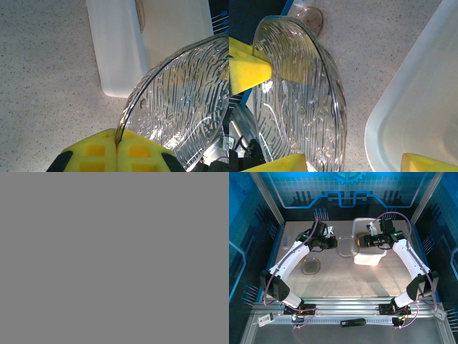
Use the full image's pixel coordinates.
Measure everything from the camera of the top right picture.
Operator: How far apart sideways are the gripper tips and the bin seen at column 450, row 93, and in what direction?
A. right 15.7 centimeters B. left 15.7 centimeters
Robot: A. right 15.7 centimeters
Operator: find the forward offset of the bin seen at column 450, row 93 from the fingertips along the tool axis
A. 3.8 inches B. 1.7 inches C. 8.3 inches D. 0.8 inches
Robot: C. 8.3 inches
